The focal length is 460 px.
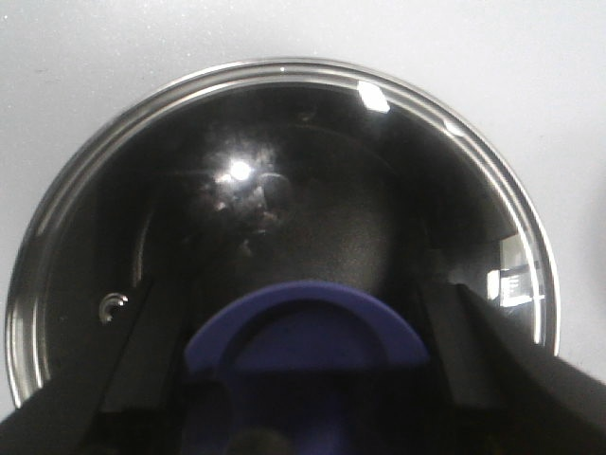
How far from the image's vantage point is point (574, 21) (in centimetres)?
23.3

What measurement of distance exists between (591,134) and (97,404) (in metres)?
0.255

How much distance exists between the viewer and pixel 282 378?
0.311ft

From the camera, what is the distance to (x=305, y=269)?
0.224 meters

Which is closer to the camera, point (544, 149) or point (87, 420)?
point (87, 420)

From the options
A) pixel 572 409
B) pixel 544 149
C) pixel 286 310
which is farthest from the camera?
pixel 544 149

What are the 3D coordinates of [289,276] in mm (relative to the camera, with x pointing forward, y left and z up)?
(222, 7, -33)

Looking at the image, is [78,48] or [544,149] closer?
[78,48]

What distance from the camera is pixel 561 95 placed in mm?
237

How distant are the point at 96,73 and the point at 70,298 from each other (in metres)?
0.109

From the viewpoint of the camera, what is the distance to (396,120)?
17.3cm

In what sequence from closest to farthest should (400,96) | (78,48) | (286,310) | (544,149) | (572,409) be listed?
(572,409), (286,310), (400,96), (78,48), (544,149)

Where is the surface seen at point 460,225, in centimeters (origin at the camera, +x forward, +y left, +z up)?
(18.9, -6.4, -0.8)

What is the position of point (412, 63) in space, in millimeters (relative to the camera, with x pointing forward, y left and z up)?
(231, -54, 71)

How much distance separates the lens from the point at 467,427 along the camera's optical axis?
8.1cm

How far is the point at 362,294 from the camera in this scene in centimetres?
9.4

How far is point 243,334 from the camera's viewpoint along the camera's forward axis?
9.3cm

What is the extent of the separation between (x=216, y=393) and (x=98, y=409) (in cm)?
2.5

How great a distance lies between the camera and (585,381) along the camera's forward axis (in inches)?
3.02

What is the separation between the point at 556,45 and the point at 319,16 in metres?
0.119

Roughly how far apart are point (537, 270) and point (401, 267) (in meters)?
0.068

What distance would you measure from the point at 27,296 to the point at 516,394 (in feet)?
0.451
